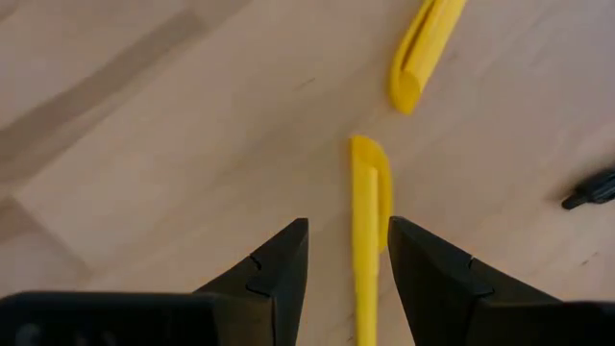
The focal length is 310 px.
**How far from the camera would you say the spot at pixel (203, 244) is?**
5.5 inches

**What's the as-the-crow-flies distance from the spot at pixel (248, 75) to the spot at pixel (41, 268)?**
4.7 inches

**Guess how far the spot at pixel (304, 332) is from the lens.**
6.1 inches

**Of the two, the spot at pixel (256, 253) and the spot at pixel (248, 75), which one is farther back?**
the spot at pixel (248, 75)

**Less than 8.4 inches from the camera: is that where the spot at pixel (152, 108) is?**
yes

